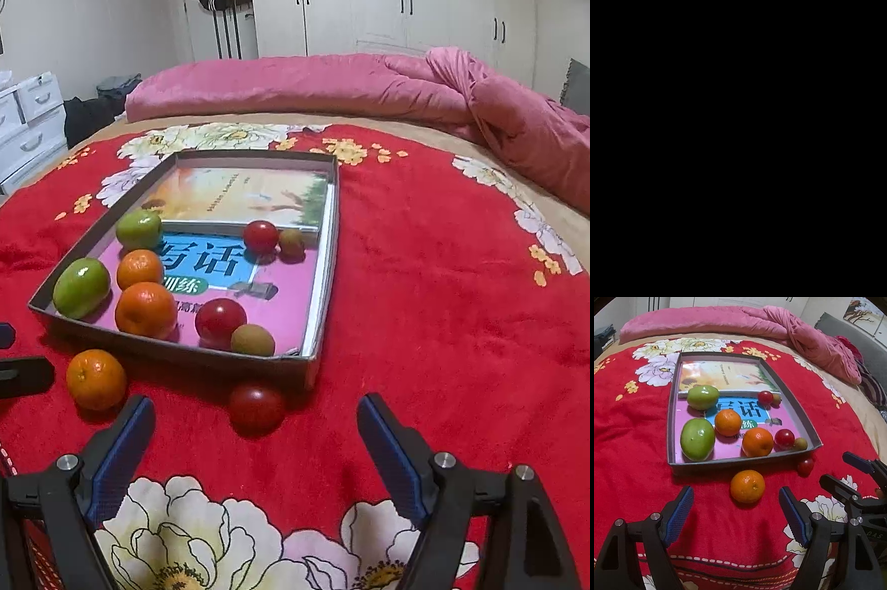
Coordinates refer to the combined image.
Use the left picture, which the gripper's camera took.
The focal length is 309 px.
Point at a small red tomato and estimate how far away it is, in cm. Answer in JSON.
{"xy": [257, 405], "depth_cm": 16.1}
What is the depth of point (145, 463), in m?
0.155
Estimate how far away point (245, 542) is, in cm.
12.3
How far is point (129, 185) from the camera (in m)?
0.375
